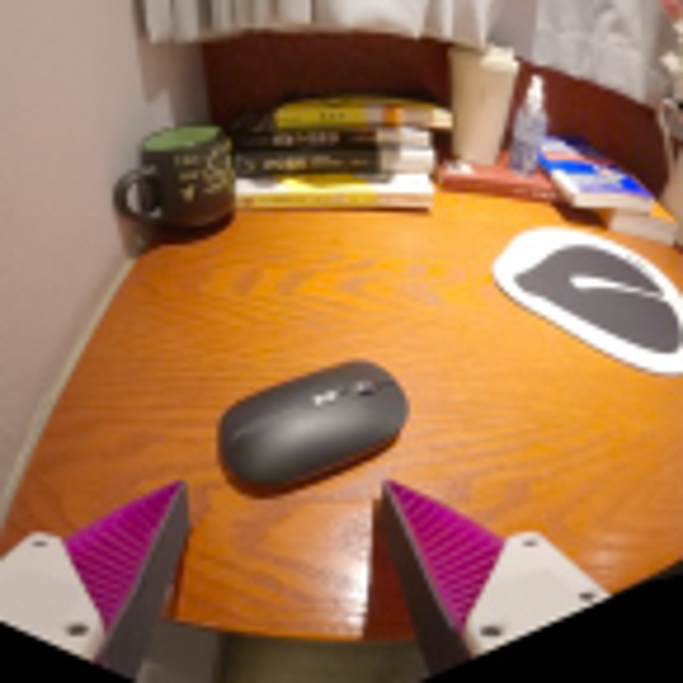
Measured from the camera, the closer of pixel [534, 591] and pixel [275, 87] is pixel [534, 591].
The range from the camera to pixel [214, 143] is 13.0 inches.
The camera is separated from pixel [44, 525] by 6.8 inches.
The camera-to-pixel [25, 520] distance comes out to 6.7 inches.
